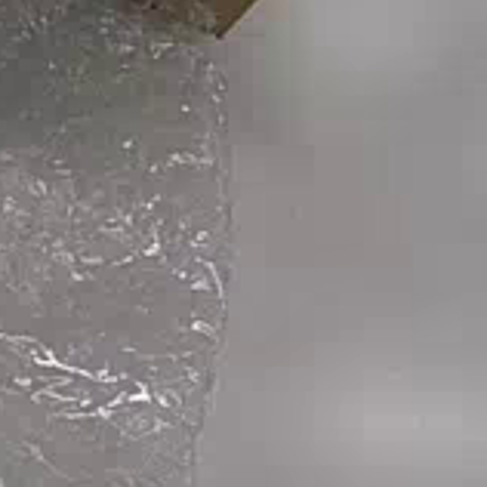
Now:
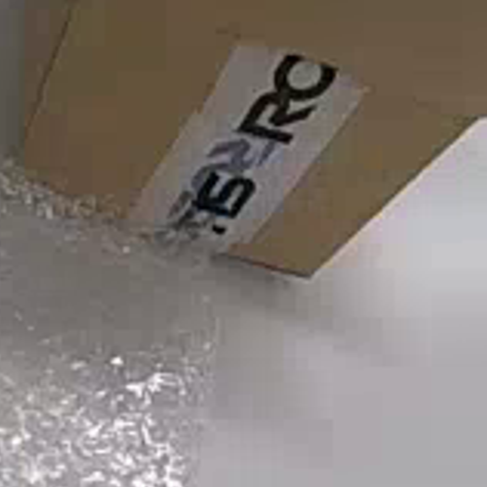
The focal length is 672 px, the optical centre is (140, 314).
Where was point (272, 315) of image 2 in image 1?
[235, 40]
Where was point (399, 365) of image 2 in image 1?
[348, 93]
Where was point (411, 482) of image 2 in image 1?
[357, 198]
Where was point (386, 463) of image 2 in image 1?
[337, 182]
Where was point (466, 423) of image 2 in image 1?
[404, 149]
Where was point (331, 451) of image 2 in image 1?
[291, 169]
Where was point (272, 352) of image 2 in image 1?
[237, 76]
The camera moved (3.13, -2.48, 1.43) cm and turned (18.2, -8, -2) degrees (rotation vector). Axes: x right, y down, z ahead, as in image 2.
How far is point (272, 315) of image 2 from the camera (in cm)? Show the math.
Match in image 1: (235, 40)
Lens distortion: small
With the camera's turn undone = (235, 40) rotated by (-18.2, 8, 2) degrees = (329, 268)
Parallax in x = 329 - 272 = 57 px
Pixels from centre = 329 - 140 = 189 px
Depth = (focal length · move right - pixels from centre · move ahead) / parallax = (672 · 3.13 - 189 · 1.43) / 57 = (2103.36 - 270.27) / 57 = 1833.09 / 57 = 32.2 cm
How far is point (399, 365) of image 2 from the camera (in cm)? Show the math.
Match in image 1: (348, 93)
Lens distortion: small
With the camera's turn undone = (348, 93) rotated by (-18.2, 8, 2) degrees = (447, 318)
Parallax in x = 447 - 399 = 48 px
Pixels from centre = 447 - 140 = 307 px
Depth = (focal length · move right - pixels from centre · move ahead) / parallax = (672 · 3.13 - 307 · 1.43) / 48 = (2103.36 - 439.01) / 48 = 1664.35 / 48 = 34.7 cm
